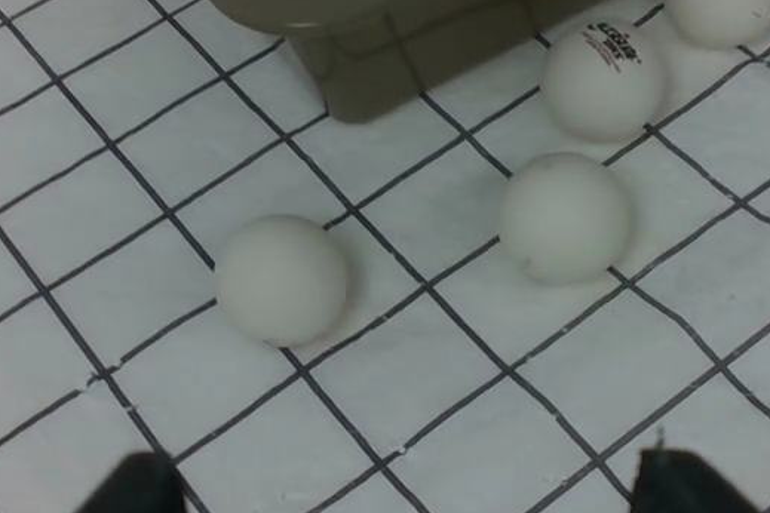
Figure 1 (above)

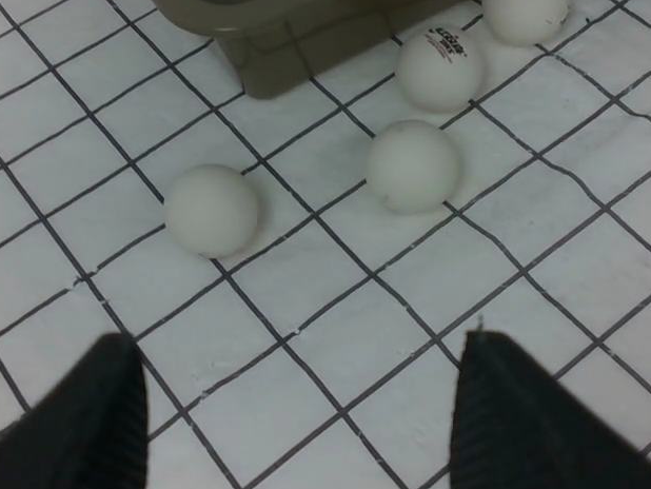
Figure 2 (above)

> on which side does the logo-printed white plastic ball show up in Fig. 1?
Right
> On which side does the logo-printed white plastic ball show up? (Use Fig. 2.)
Right
